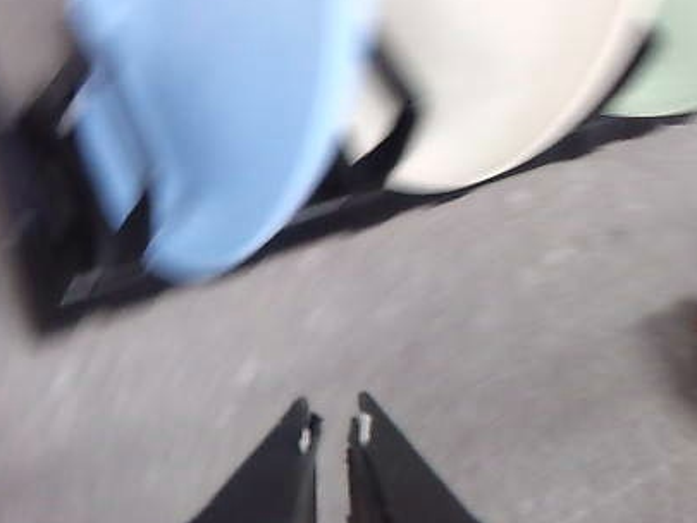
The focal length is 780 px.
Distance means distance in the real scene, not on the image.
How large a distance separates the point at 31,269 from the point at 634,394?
273 mm

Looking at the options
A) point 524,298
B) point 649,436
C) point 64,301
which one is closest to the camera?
point 64,301

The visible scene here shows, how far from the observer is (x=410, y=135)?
366mm

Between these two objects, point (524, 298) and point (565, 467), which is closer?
point (565, 467)

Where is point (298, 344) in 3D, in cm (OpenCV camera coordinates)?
(-2.3, 3.9, 36.1)

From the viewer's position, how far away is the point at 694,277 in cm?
42.3

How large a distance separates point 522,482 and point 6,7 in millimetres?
386

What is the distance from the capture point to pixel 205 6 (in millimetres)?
347

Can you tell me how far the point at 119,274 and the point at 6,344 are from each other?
58 millimetres

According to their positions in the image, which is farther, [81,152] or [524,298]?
[524,298]

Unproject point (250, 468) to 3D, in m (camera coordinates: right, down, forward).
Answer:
(-0.013, 0.027, 0.101)

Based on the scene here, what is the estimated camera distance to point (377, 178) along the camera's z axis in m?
0.390

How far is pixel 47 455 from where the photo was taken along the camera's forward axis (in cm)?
31.6

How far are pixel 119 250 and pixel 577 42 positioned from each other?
0.704 feet

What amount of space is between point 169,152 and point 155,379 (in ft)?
0.346

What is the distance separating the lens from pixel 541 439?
0.353 metres

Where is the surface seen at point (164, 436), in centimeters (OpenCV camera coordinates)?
(-7.7, 7.3, 32.9)

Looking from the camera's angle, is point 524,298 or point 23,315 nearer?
point 23,315

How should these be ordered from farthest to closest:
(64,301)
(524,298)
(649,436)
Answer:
(524,298)
(649,436)
(64,301)

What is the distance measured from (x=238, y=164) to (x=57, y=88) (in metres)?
0.110

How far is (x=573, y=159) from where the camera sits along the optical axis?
46.0 cm

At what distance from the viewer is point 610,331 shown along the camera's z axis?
39.3 cm

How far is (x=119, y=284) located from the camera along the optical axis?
339mm
